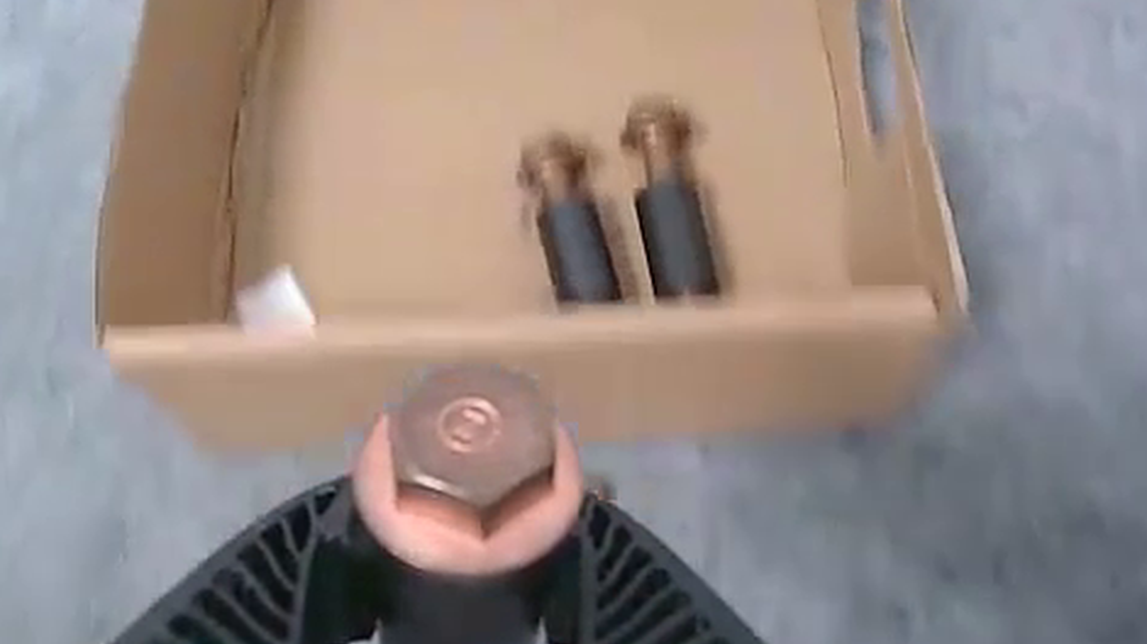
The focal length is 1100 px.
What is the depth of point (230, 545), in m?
0.112
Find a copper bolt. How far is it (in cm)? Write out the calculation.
Location: (660, 130)
Opposite edges: (656, 98), (656, 179)
Span in pixels = 179 − 98 = 81 px
True span ≈ 2.4 cm
Distance from the camera = focal length × true span ÷ span in pixels = 1100 × 2.4 ÷ 81 = 32.6 cm
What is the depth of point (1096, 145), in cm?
31.6
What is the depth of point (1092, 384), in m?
0.287
